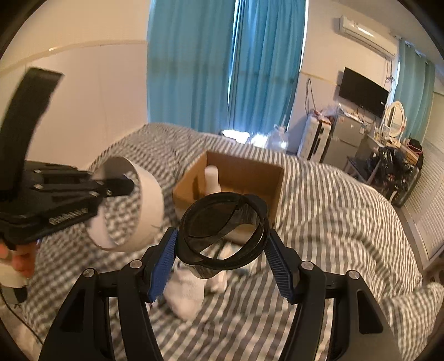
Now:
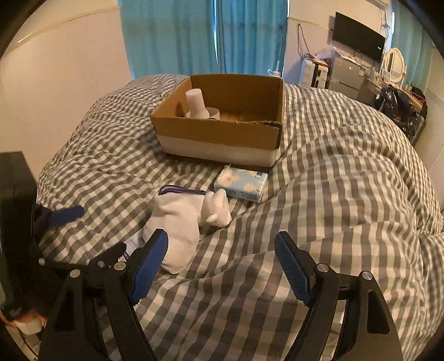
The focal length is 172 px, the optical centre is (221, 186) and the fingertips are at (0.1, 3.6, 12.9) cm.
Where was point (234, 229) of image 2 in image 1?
[229, 295]
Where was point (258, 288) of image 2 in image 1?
[241, 334]
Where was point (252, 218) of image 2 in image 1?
[242, 290]
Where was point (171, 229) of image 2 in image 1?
[186, 293]
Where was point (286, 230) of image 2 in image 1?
[263, 301]
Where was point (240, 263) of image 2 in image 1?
[232, 320]
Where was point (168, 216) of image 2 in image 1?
[184, 284]
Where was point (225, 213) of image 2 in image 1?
[223, 284]
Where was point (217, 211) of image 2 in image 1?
[218, 283]
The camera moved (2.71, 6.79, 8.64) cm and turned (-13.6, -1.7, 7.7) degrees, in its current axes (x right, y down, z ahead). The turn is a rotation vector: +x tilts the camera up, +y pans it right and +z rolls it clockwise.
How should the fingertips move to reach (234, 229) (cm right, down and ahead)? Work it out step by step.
Same point in image 1: (229, 295)
Lens distortion: too large to triangulate
Depth by eye: about 21.4 cm
Right of the camera: about 1.6 cm
Down from the camera: about 5.5 cm
Offset = (right, down, depth) - fingertips = (1.6, 5.5, 21.4) - (0.1, 3.6, 12.9) = (1.5, 1.9, 8.5) cm
Between the fingers? no
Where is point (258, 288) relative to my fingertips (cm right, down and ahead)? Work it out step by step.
Same point in image 1: (241, 334)
Lens distortion: too large to triangulate
Depth by eye: about 11.0 cm
Right of the camera: about 2.8 cm
Down from the camera: about 7.7 cm
Offset = (right, down, depth) - fingertips = (2.8, 7.7, 11.0) - (0.1, 3.6, 12.9) = (2.7, 4.1, -1.9) cm
Between the fingers? no
